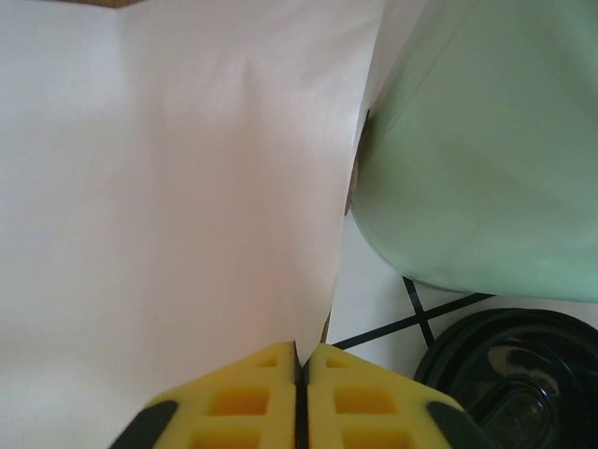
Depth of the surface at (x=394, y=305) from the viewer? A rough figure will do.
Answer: Roughly 17 cm.
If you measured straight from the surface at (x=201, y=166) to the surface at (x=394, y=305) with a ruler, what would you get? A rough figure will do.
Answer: ~10 cm
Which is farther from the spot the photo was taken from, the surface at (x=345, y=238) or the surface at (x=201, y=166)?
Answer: The farther one is the surface at (x=345, y=238).
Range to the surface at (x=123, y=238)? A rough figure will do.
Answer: The camera is 13 cm from the surface at (x=123, y=238).
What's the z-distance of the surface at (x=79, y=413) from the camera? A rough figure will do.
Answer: It's 12 cm away.
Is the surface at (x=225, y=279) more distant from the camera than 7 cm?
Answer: Yes
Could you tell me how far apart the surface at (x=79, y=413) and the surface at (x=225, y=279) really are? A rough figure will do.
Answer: Somewhere around 7 cm.
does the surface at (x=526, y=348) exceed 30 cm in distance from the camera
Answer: No
